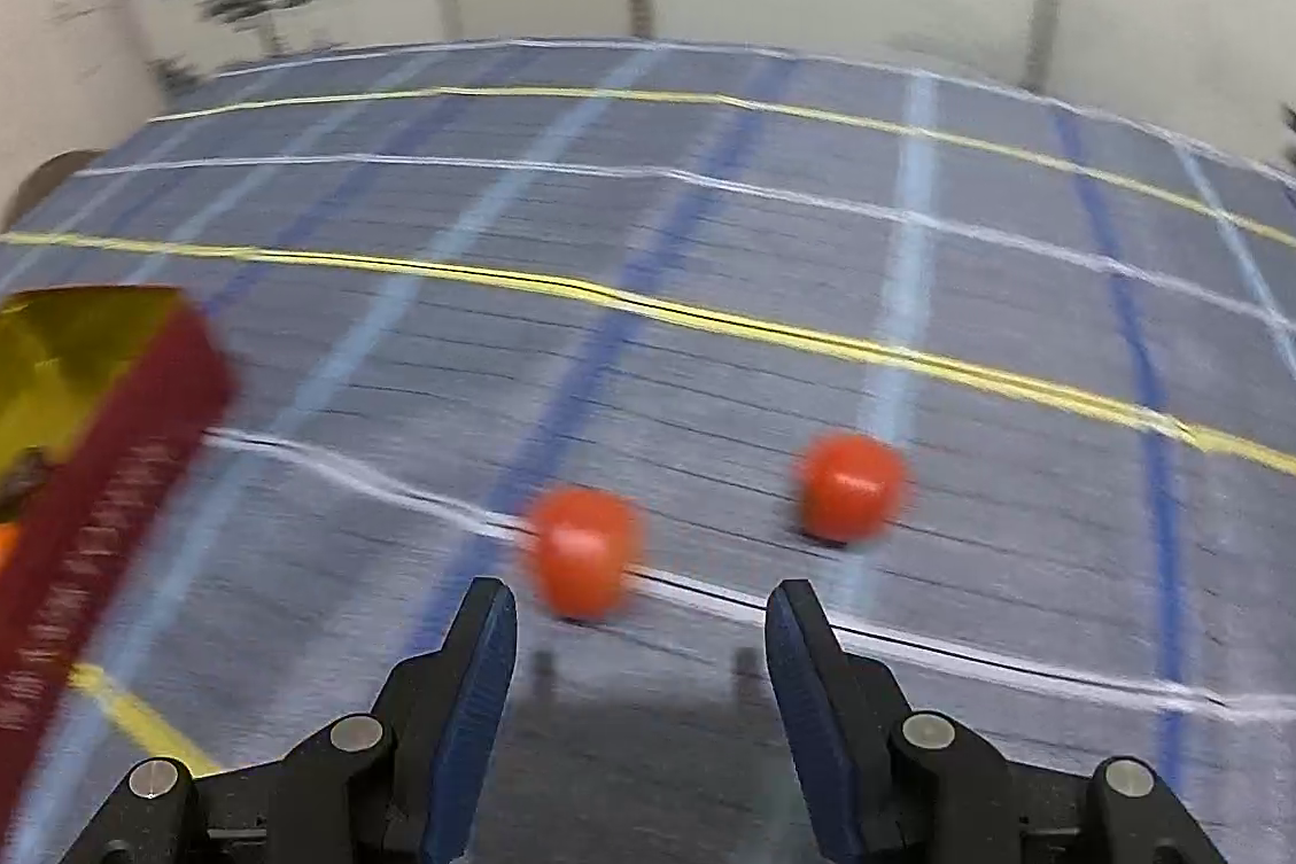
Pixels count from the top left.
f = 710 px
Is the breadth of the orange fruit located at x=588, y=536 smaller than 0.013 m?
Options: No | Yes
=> No
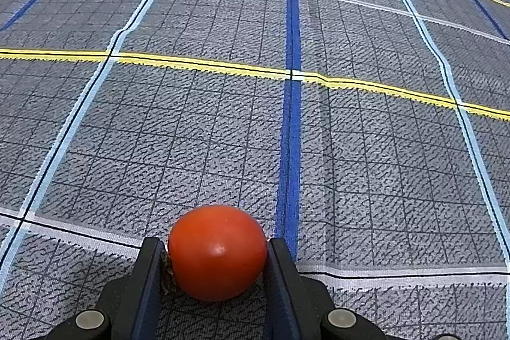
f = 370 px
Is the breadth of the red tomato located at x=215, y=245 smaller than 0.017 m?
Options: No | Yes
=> No
